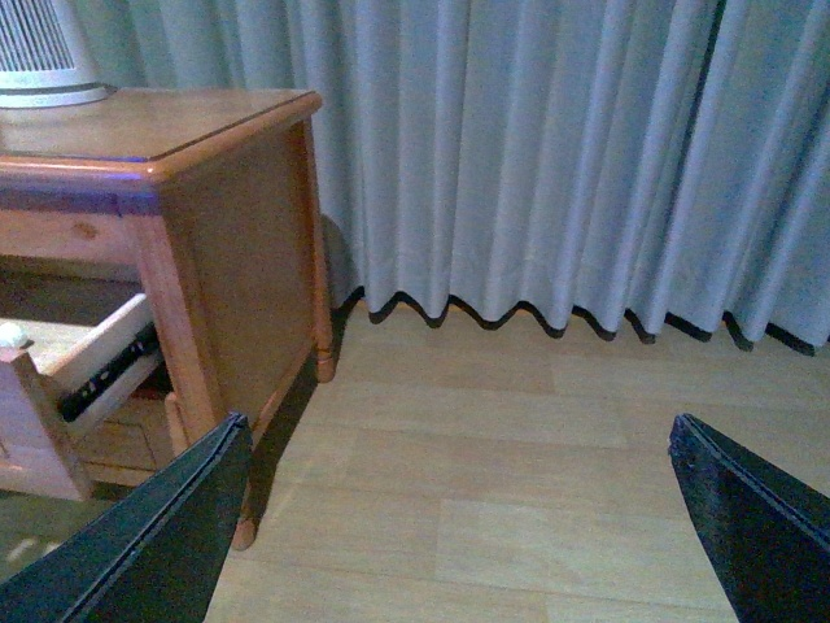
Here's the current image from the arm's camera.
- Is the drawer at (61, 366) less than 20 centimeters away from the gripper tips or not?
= No.
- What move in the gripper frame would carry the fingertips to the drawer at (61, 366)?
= Left 28.3 centimeters / down 16.2 centimeters / forward 24.7 centimeters.
